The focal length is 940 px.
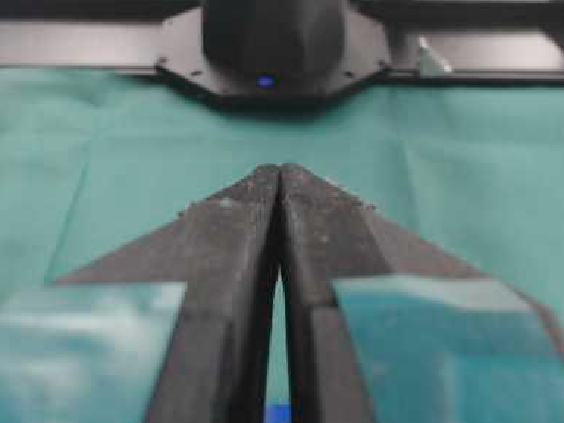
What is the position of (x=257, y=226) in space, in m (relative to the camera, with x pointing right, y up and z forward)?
(-0.003, -0.002, 0.133)

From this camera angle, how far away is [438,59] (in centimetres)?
77.6

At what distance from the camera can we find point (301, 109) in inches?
29.35

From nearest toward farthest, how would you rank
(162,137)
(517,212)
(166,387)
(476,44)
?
(166,387)
(517,212)
(162,137)
(476,44)

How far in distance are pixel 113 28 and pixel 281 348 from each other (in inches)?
18.06

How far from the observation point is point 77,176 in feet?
2.193

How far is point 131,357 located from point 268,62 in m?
0.672

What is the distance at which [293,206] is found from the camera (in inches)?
5.48

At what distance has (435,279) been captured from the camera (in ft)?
0.348

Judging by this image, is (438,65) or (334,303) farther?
(438,65)

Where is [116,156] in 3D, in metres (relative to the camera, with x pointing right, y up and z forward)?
(-0.123, 0.041, 0.691)

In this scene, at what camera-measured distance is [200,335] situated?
0.092 m

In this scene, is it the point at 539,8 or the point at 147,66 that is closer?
the point at 147,66

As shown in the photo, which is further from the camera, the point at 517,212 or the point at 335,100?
the point at 335,100

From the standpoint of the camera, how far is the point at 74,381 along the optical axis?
0.086m

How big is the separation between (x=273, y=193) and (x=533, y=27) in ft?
2.639

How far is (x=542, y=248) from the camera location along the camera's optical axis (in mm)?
614

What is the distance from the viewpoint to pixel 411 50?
2.787ft

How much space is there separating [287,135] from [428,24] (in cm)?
25.7

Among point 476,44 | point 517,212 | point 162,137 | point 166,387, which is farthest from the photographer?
point 476,44

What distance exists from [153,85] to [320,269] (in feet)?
2.228

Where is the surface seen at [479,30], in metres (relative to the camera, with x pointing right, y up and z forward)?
(0.189, 0.173, 0.890)

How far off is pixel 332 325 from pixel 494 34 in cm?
83.0
